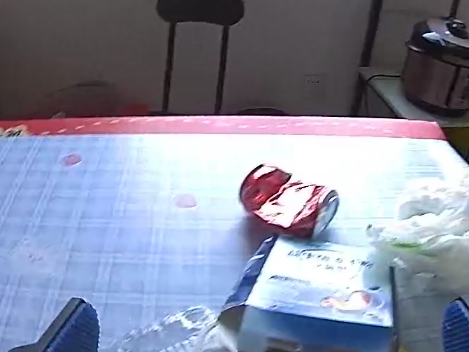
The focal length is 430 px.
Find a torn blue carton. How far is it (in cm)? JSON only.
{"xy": [315, 301], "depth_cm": 32.6}
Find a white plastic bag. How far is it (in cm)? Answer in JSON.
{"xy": [451, 231], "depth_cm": 35.7}
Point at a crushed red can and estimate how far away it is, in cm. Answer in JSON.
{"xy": [292, 206], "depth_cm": 46.4}
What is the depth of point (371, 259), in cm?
40.1
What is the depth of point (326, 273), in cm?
37.2
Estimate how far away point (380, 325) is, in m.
0.300
